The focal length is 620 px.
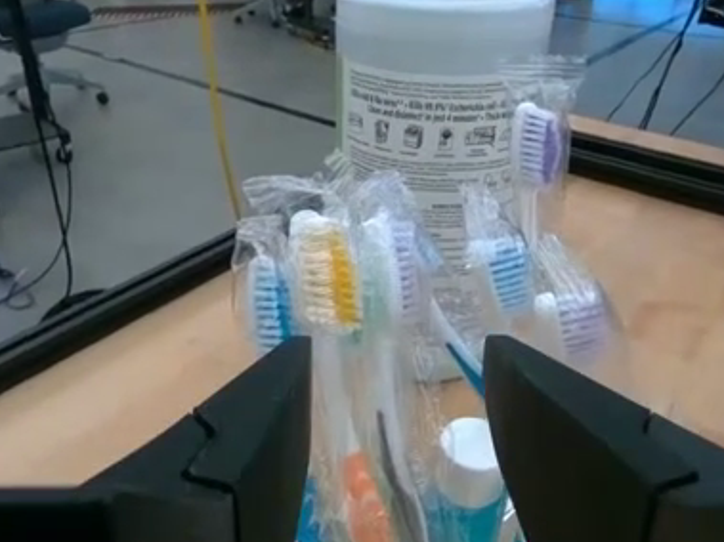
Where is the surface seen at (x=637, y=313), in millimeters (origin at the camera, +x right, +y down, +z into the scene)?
(184, 29, 423)

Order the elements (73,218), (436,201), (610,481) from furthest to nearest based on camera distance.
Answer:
(73,218), (436,201), (610,481)

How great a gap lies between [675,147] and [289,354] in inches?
26.95

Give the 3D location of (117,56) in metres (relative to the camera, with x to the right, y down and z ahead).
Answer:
(-1.665, -1.460, 4.077)

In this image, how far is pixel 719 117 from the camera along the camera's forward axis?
3115 millimetres

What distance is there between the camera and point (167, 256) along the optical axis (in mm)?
2036

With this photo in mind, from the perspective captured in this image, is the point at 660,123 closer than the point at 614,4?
Yes

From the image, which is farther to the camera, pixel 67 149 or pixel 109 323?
pixel 67 149

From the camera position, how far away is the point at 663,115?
312.2 centimetres

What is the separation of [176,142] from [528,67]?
9.199ft

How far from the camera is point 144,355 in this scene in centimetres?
37.2

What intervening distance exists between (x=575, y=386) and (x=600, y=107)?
343.1 centimetres

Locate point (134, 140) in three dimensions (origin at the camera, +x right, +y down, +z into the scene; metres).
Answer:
(-1.082, -0.621, 2.872)

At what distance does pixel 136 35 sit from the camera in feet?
14.98

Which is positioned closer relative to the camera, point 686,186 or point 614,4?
point 686,186

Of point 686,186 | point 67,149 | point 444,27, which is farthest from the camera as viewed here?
point 67,149

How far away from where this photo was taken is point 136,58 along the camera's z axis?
159.13 inches

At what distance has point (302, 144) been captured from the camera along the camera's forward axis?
9.372 feet

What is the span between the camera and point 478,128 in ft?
0.92

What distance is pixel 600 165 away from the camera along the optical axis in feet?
1.96

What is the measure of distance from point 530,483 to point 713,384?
33.4 cm

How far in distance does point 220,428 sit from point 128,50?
4706 mm

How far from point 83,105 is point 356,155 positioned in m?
3.44
